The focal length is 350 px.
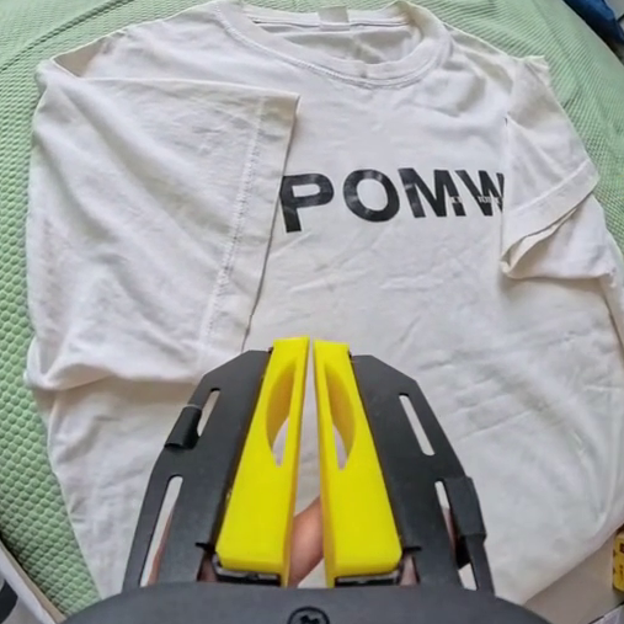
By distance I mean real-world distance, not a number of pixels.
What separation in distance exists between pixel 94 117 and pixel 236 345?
0.19 meters

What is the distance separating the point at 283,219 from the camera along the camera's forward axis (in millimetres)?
228

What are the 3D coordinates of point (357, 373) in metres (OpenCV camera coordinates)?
(0.014, 0.019, 0.106)

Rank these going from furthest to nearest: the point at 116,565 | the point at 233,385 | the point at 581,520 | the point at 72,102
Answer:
1. the point at 581,520
2. the point at 72,102
3. the point at 116,565
4. the point at 233,385

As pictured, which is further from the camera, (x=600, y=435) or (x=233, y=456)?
(x=600, y=435)

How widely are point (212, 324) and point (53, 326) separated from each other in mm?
96

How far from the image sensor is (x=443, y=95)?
286 mm

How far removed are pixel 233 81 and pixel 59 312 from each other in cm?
20.9

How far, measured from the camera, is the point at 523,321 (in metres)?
0.25

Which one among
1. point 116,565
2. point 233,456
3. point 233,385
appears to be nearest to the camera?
point 233,456

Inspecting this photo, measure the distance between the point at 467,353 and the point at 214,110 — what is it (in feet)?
0.83

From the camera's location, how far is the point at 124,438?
0.577ft

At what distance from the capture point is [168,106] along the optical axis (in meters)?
0.22

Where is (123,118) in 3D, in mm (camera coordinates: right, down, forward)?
(-132, -142, 208)

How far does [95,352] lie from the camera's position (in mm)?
169

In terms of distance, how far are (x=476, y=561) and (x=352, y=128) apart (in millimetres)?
280

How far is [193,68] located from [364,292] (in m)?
0.23

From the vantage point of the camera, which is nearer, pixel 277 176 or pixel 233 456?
pixel 233 456

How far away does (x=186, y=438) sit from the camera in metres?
0.08

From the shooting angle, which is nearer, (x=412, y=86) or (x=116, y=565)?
(x=116, y=565)

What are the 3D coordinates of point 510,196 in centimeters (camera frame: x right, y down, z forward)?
(17.2, -10.7, 27.0)

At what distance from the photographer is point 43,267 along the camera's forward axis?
172mm

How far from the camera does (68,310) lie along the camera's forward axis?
0.17 metres
